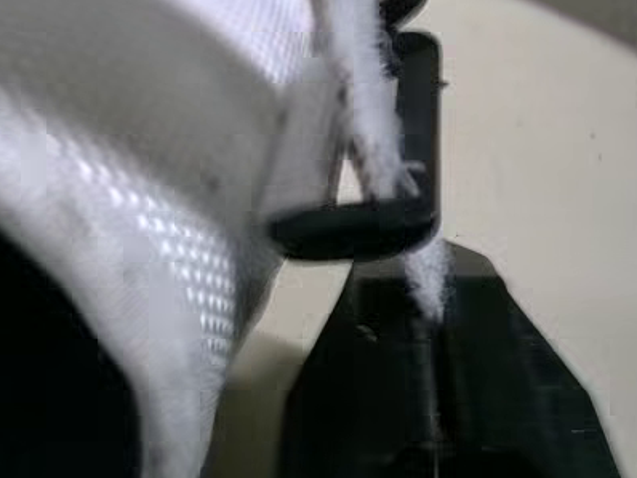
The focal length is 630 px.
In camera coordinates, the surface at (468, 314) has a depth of 6.8 centimetres.
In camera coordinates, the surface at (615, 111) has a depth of 19.5 centimetres.
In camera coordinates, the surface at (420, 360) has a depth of 6.4 centimetres.
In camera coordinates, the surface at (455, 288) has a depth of 7.1 centimetres.
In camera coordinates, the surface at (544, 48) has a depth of 19.9 centimetres.
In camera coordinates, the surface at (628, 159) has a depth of 18.5 centimetres.
